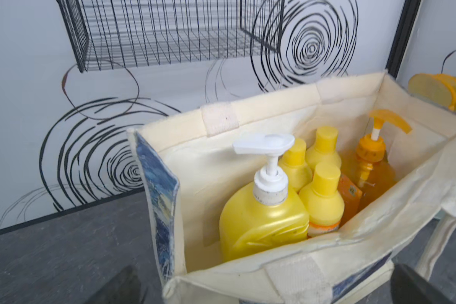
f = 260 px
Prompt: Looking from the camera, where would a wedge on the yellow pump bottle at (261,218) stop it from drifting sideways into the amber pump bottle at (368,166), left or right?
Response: right

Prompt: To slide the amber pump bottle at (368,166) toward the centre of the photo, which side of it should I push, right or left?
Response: right

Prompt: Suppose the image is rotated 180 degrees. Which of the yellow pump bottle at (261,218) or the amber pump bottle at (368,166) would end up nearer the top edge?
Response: the yellow pump bottle

